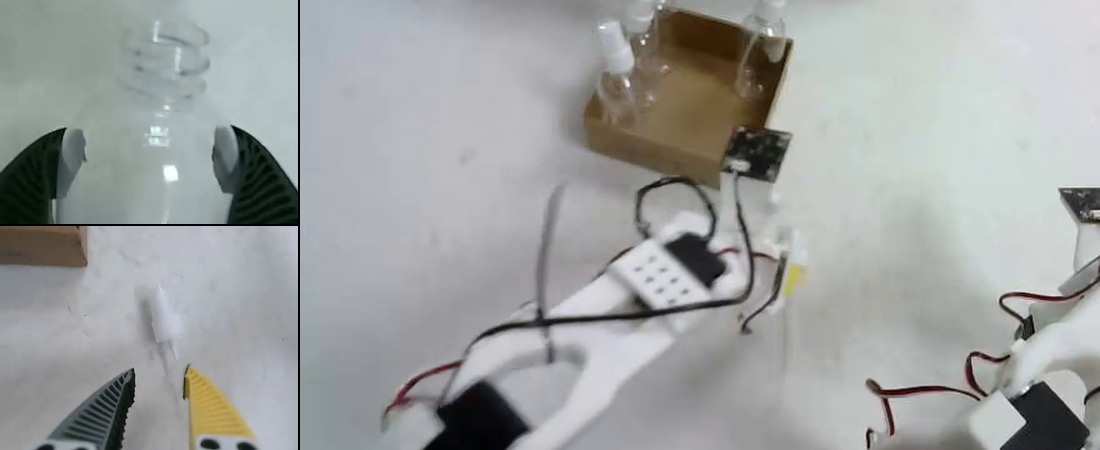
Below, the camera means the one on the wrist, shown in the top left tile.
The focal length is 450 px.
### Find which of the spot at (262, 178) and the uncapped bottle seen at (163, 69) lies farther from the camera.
the uncapped bottle seen at (163, 69)

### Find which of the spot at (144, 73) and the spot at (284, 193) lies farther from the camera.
the spot at (144, 73)

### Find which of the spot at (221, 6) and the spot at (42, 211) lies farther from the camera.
the spot at (221, 6)

